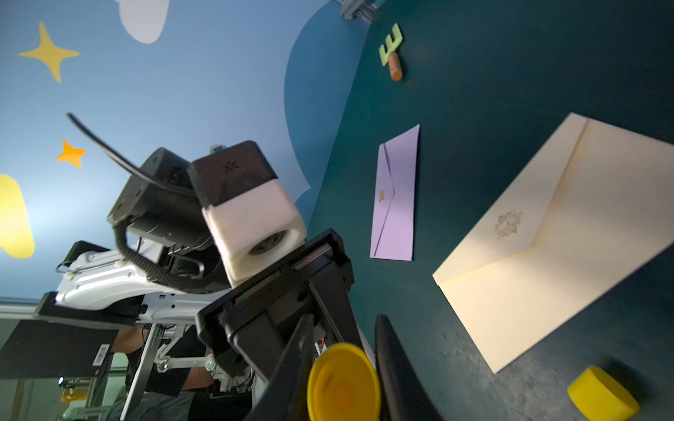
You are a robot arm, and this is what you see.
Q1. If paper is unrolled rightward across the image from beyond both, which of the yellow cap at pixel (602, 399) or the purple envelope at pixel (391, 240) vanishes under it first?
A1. the purple envelope

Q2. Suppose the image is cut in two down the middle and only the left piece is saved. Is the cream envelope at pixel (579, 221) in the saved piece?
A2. no

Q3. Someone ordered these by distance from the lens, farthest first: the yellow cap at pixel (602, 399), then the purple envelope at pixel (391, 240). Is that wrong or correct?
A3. wrong

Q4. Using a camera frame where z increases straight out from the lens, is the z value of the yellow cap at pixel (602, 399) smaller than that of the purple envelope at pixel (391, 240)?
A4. yes

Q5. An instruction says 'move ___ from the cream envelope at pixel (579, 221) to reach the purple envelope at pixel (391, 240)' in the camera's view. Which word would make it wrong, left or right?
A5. right

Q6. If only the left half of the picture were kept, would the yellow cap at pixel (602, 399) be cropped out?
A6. yes

